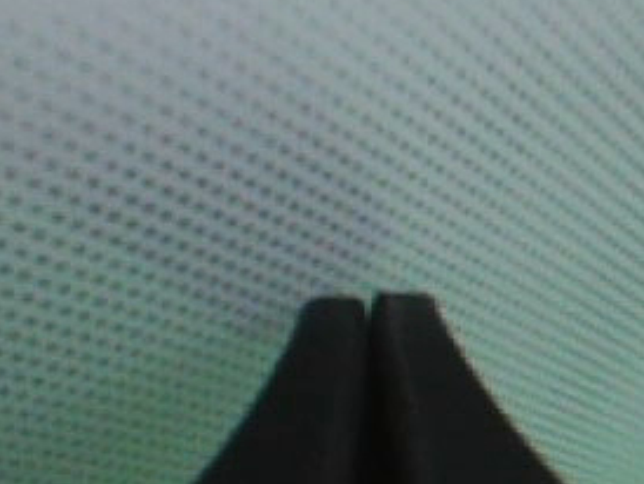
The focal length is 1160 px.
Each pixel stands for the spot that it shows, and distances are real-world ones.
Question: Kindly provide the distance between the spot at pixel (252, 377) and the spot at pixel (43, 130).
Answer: The distance is about 4.9 centimeters.

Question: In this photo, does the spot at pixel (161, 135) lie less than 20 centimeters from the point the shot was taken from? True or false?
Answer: True

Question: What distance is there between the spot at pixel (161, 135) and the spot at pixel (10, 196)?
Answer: Around 1.6 centimeters.

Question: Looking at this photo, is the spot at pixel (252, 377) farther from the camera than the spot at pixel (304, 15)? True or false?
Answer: True

